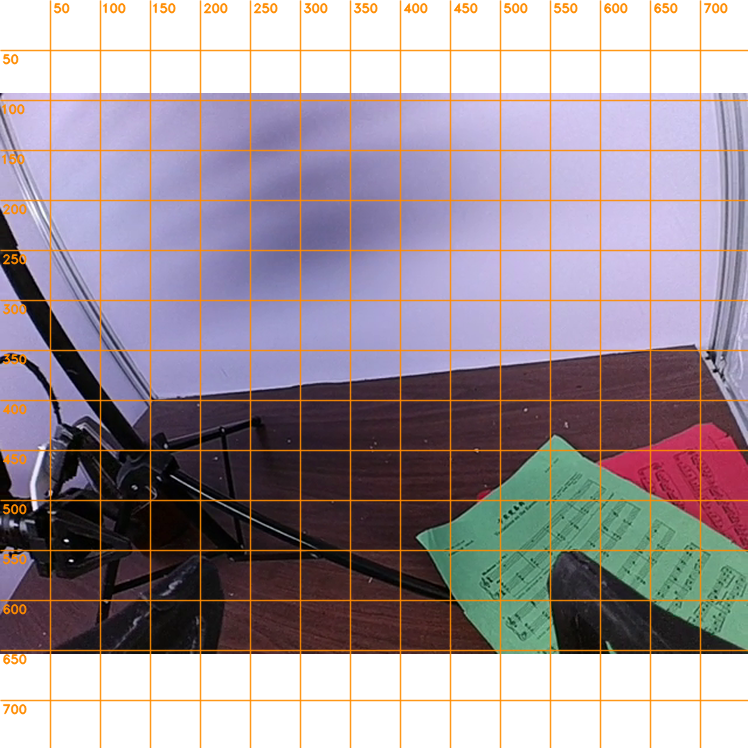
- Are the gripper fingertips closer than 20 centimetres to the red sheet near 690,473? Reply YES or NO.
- NO.
